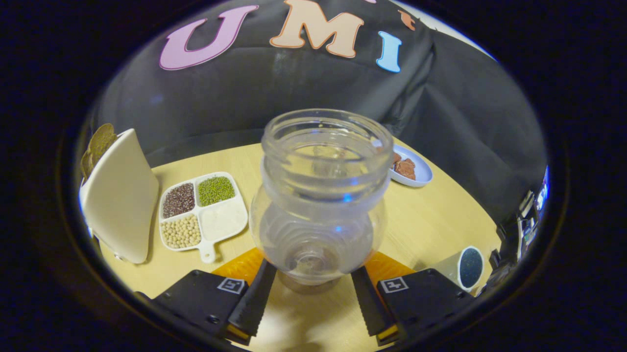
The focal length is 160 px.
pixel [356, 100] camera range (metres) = 0.59
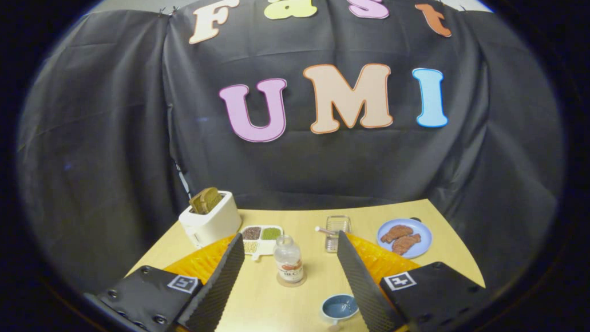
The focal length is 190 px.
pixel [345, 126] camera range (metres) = 0.73
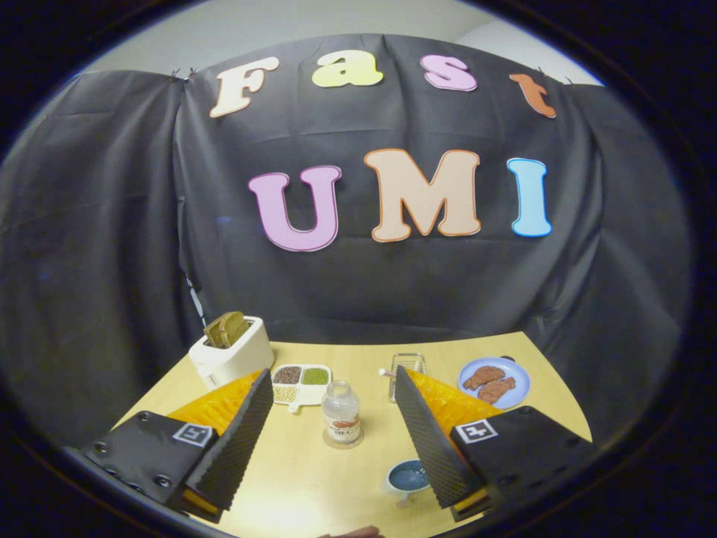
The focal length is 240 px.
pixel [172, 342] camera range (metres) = 0.71
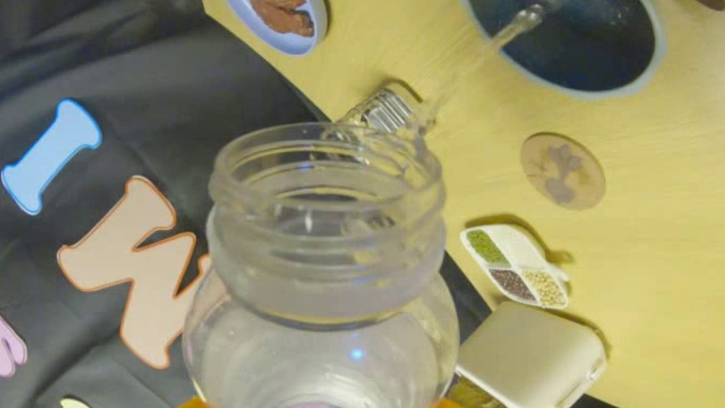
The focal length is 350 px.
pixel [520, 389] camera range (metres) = 0.33
